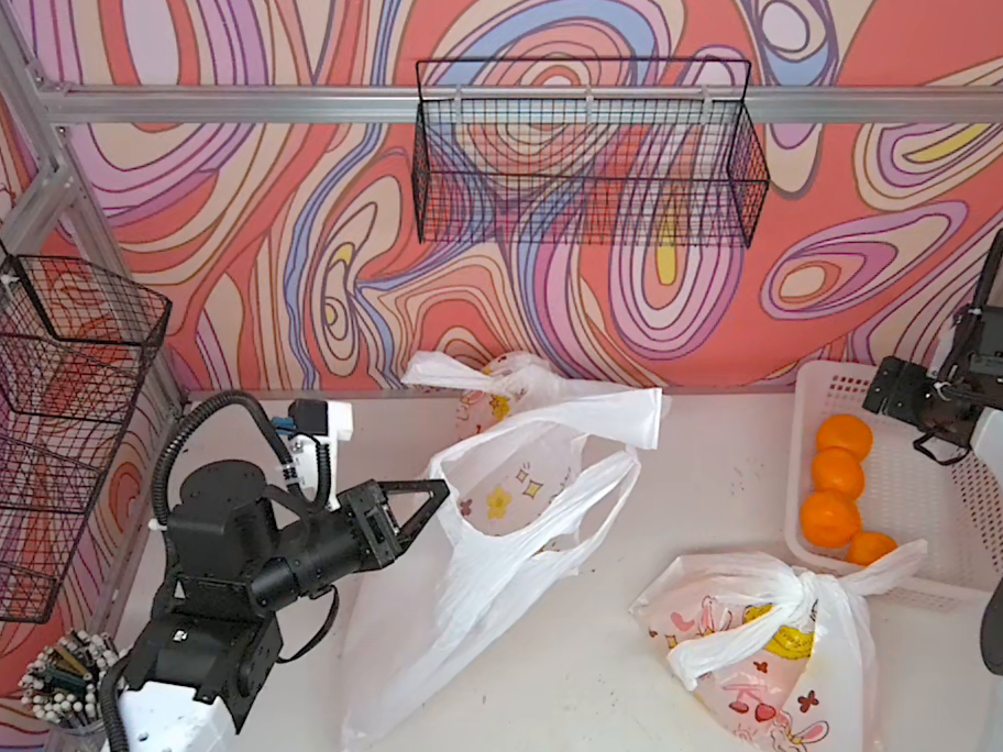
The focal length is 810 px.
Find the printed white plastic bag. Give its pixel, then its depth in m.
(784, 655), 0.832 m
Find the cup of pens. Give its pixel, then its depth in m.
(64, 675), 0.771 m
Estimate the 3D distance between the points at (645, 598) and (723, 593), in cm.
16.4
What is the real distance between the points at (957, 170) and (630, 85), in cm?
42.6
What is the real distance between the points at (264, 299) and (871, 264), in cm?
84.5
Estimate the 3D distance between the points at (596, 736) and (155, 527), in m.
0.549
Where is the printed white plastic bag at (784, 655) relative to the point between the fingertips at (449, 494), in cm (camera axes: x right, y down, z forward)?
33.3, 17.0, 13.5
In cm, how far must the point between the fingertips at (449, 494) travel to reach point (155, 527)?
24.4
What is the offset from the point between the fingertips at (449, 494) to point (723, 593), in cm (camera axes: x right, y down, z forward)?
27.1, 10.6, 13.9
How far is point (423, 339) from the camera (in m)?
1.191
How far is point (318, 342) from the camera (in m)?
1.190
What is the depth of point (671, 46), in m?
0.896
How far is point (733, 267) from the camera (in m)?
1.115
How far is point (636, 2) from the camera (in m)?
0.866
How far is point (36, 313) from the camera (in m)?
0.879
